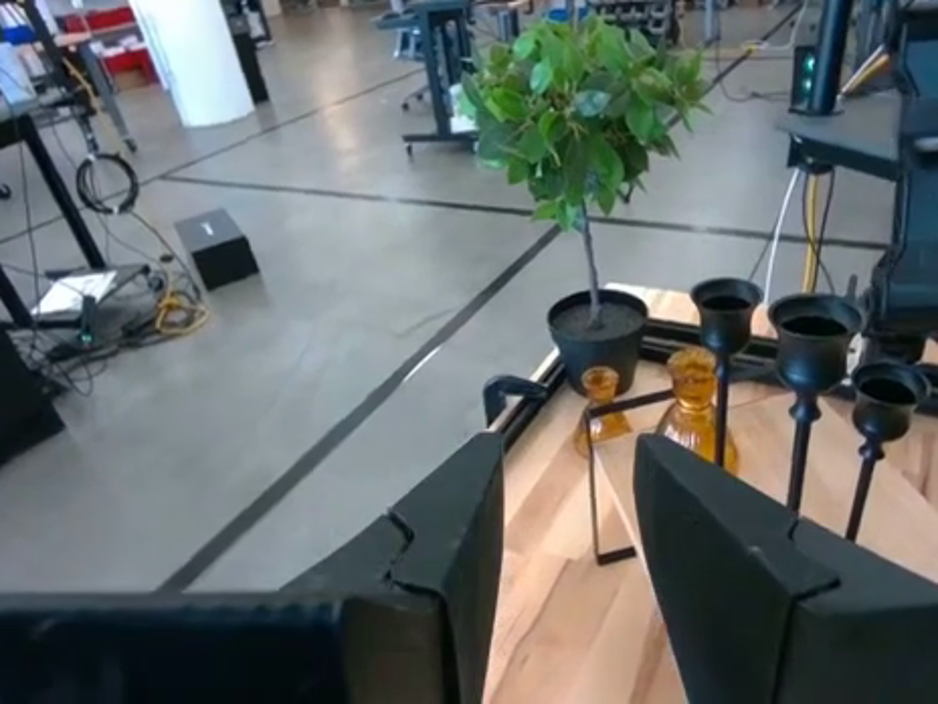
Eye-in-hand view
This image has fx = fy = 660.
| TCP approach distance the holder near (x=817, y=320) | 135 mm. |
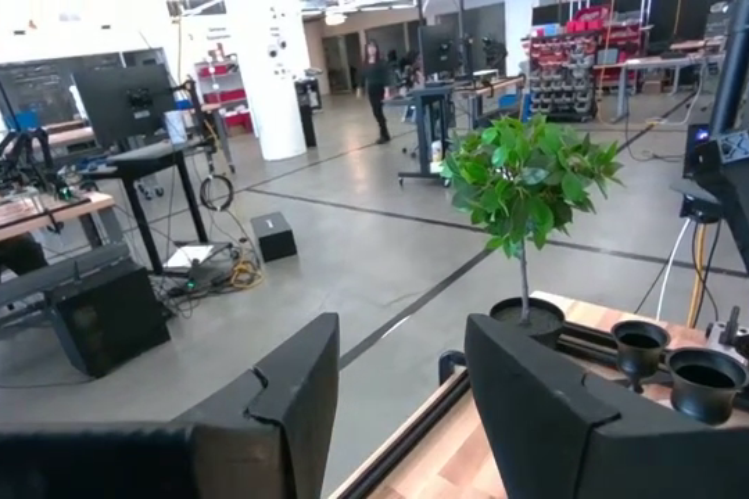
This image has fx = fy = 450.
| TCP approach distance the black plant pot near (x=709, y=374) | 87 mm. |
